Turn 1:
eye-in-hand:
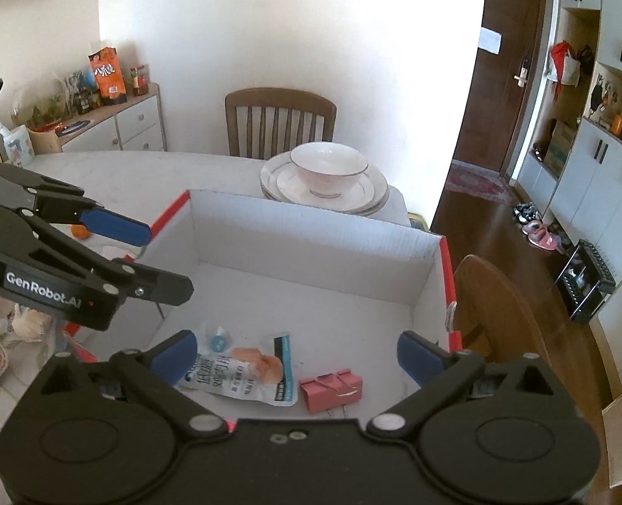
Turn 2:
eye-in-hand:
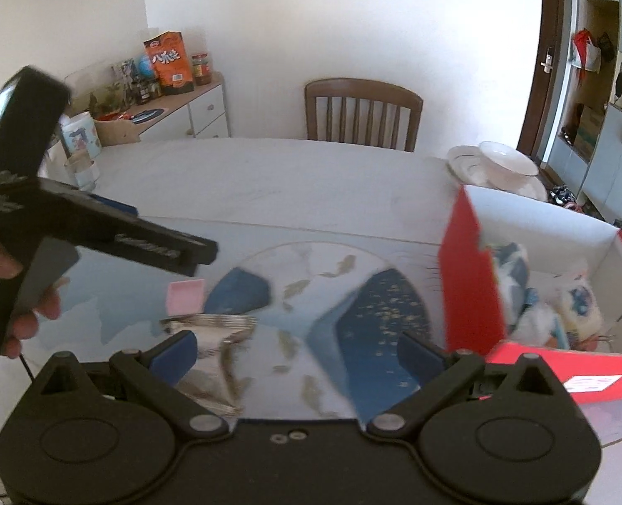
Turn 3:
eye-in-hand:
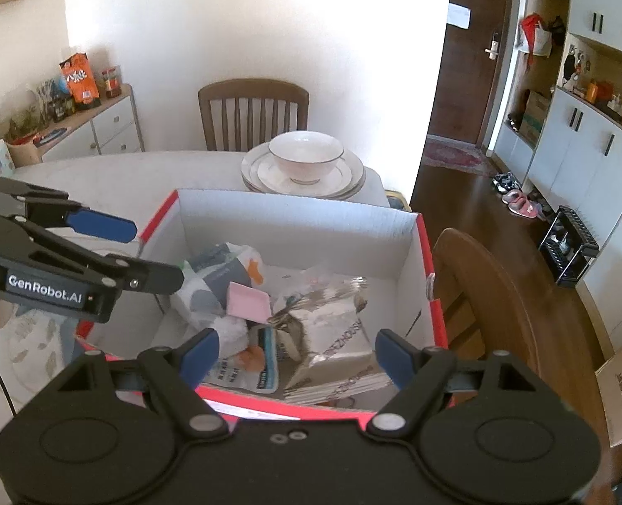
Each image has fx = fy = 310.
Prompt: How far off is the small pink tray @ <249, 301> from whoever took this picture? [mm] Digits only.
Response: 282

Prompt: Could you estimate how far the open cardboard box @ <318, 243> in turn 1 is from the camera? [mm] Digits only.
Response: 322

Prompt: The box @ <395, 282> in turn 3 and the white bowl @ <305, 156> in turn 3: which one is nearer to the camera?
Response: box

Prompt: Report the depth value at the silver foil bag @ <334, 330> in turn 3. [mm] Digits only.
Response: 217

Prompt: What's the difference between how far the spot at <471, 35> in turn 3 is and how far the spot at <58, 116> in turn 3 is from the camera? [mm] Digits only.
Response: 1033

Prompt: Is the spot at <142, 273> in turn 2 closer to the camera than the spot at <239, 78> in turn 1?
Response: Yes

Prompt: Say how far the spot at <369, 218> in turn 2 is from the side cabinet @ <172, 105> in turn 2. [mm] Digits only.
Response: 801

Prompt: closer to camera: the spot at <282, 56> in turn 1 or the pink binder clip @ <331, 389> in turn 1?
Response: pink binder clip @ <331, 389> in turn 1

